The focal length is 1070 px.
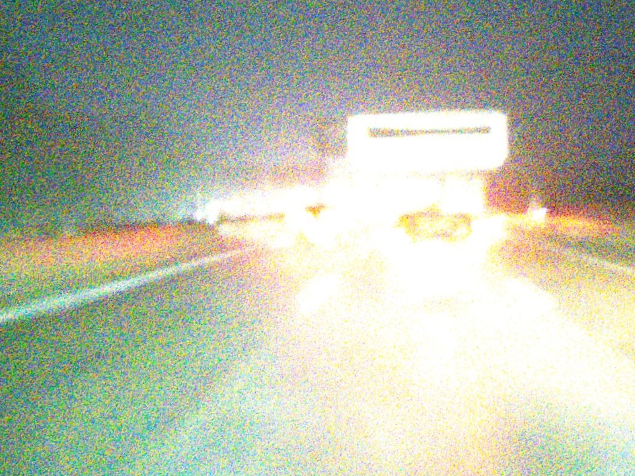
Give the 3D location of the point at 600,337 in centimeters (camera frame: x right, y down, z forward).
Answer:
(339, 114, 1259)

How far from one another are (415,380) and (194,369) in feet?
7.21

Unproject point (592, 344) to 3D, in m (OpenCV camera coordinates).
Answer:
(3.11, 1.16, 11.92)

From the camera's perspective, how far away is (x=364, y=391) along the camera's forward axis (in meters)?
8.96

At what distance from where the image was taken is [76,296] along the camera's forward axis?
17973mm

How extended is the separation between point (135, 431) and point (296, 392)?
179cm

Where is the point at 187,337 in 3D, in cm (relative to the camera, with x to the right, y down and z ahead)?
(-150, 111, 1268)

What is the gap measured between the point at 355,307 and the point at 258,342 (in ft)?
9.56

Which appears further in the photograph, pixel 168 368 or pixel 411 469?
pixel 168 368

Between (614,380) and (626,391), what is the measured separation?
0.43m

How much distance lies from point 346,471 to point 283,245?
87.8 ft

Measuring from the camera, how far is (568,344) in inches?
470

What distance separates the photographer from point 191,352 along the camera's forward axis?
11461 millimetres

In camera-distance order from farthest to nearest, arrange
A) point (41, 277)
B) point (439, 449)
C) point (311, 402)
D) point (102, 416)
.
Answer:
1. point (41, 277)
2. point (311, 402)
3. point (102, 416)
4. point (439, 449)

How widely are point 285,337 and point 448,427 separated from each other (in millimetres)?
5438

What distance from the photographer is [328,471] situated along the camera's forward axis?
20.7 ft

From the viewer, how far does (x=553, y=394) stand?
8797 mm

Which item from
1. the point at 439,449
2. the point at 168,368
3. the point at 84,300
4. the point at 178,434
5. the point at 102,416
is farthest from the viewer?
the point at 84,300

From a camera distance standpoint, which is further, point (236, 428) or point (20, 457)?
point (236, 428)

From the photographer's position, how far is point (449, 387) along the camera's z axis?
911 cm

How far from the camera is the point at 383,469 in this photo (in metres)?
6.46

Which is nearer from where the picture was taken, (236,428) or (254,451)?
(254,451)

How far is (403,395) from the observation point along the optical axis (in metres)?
8.71
